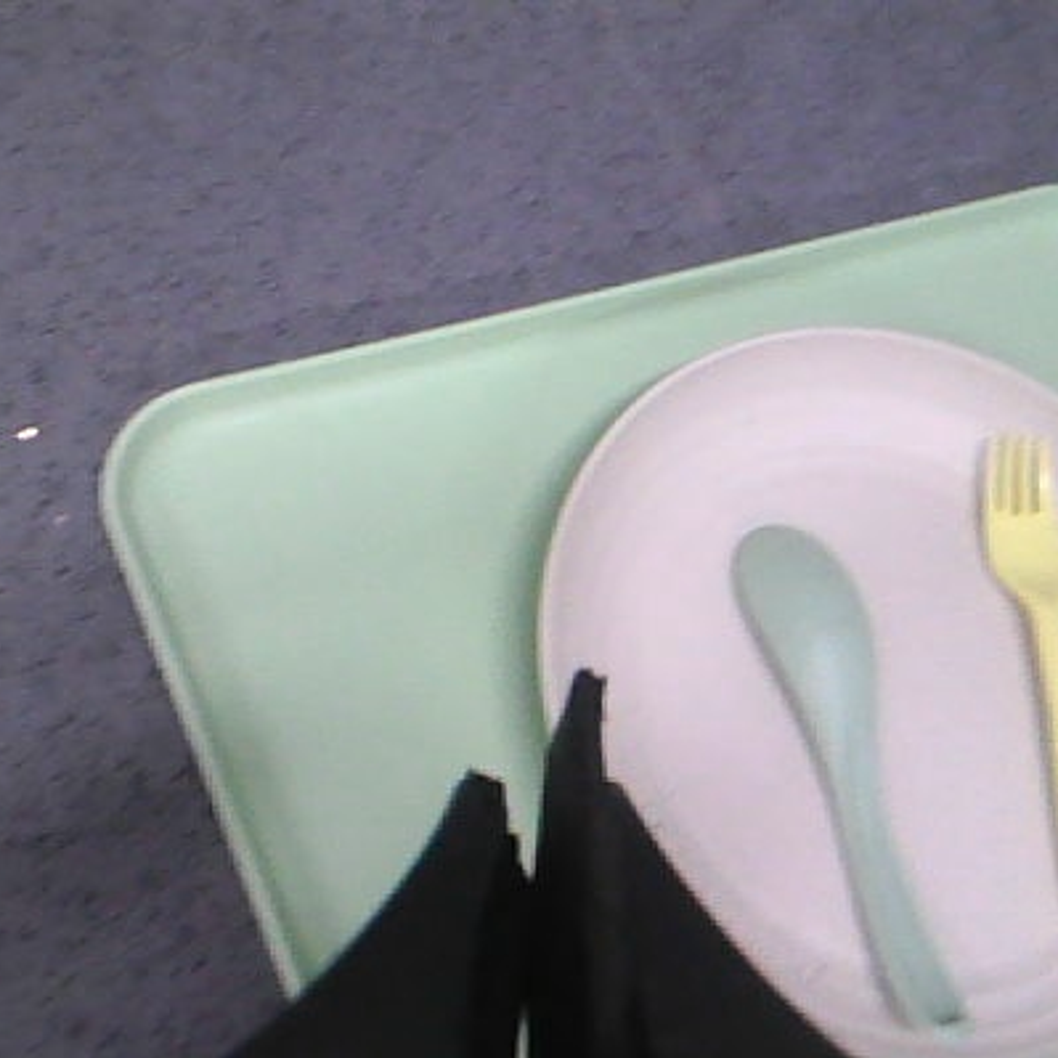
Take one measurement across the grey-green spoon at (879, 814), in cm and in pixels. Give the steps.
True span ≈ 14.5 cm
Endpoints: (772, 526), (958, 1025)
Span in pixels = √((958 − 772)² + (1025 − 526)²) = 533 px
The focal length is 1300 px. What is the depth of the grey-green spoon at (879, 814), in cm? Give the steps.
Distance from the camera = focal length × true span ÷ span in pixels = 1300 × 14.5 ÷ 533 = 35.4 cm
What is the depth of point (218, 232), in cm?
38.4
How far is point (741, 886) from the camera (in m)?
0.345
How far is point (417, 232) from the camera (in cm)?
40.3
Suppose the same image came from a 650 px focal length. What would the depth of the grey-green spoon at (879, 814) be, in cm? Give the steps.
Distance from the camera = focal length × true span ÷ span in pixels = 650 × 14.5 ÷ 533 = 17.7 cm
